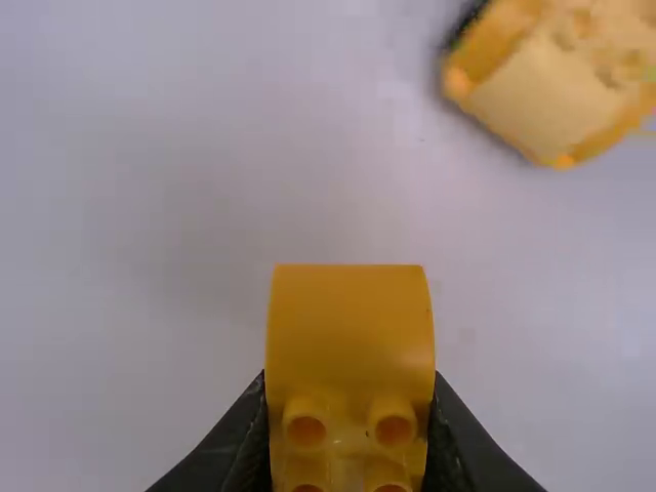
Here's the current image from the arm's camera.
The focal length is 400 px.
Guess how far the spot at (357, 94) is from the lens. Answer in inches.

About 5.6 in.

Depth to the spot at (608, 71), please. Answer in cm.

The camera is 10.4 cm from the spot at (608, 71).

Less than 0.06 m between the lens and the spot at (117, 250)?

nope

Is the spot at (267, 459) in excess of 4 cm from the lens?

yep

